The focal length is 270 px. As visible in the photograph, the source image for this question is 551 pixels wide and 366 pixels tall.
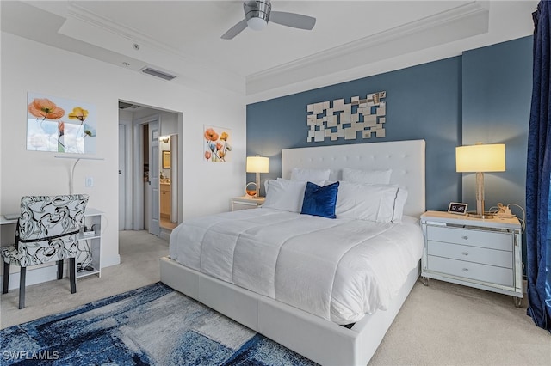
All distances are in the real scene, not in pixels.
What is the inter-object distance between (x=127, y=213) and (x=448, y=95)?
593 cm

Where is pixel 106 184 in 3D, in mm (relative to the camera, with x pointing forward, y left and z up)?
(3428, 2160, -16)

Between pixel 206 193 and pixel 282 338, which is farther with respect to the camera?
pixel 206 193

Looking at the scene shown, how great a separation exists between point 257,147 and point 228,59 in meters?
1.66

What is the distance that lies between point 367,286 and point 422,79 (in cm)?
290

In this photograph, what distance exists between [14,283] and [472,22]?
5.38m

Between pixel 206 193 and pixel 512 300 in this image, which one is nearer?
pixel 512 300

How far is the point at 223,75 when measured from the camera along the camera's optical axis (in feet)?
14.7

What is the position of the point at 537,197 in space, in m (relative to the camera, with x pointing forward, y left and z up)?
(2.07, -2.03, -0.11)

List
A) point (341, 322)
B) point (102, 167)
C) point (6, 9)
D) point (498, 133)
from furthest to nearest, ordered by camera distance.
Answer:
point (102, 167) > point (498, 133) > point (6, 9) > point (341, 322)

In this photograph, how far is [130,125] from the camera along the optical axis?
5645 millimetres

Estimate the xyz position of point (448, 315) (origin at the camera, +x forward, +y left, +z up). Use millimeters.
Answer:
(2227, -1439, -1103)

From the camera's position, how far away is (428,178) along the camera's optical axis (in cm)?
330

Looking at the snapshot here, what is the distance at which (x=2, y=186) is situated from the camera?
104 inches

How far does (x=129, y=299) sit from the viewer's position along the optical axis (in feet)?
8.09

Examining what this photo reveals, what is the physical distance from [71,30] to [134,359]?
3125 millimetres

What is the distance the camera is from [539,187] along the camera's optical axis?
206 centimetres

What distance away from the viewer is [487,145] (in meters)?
2.56

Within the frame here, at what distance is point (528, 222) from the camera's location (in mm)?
2146

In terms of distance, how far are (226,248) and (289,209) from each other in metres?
1.37

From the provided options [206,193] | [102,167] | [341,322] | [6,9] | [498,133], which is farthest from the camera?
[206,193]

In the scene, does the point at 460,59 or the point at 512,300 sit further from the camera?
the point at 460,59

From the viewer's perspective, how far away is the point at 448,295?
261cm
